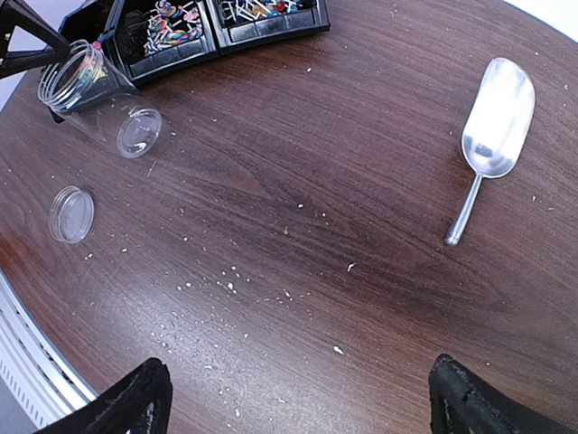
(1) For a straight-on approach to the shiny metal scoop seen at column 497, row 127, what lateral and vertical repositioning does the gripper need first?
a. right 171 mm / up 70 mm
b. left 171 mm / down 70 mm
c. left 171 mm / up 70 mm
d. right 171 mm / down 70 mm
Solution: a
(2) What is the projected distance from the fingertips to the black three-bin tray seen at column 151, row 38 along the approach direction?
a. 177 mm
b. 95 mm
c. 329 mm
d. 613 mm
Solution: c
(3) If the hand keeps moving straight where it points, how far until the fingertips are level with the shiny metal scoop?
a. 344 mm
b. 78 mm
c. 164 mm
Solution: c
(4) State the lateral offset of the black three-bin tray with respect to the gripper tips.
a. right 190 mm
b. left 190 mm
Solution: b
